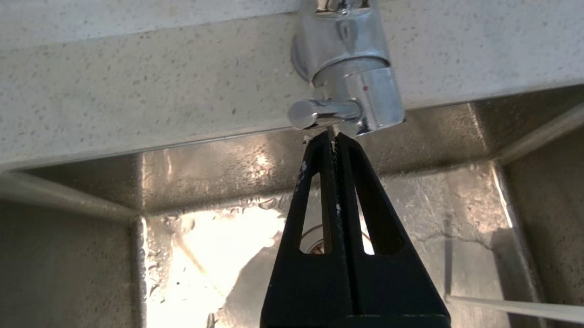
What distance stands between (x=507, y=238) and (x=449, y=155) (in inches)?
5.30

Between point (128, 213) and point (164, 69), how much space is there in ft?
0.707

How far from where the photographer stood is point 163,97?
0.266m

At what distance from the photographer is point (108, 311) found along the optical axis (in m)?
0.382

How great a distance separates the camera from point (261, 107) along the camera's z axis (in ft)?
0.860

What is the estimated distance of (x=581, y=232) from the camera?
33.3cm

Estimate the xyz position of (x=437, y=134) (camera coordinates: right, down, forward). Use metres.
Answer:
(0.141, -0.028, 0.334)

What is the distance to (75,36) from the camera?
0.916ft

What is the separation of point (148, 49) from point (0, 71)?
0.368 ft

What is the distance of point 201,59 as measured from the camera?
0.903 feet

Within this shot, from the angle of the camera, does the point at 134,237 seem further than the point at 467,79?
Yes

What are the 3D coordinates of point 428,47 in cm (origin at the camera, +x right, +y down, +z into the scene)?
(10.7, -9.1, 26.9)

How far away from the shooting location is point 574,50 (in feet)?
0.883

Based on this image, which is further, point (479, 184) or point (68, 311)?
point (479, 184)

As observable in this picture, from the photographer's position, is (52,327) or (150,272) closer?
(52,327)

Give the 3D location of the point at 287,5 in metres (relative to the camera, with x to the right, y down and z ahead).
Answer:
(-0.003, -0.125, 0.275)

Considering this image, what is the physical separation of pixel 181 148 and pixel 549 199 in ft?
1.240

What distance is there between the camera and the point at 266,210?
45.9 cm

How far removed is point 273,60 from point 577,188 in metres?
0.314

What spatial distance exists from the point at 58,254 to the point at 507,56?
40.9 centimetres

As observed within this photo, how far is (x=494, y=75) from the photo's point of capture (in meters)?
0.262
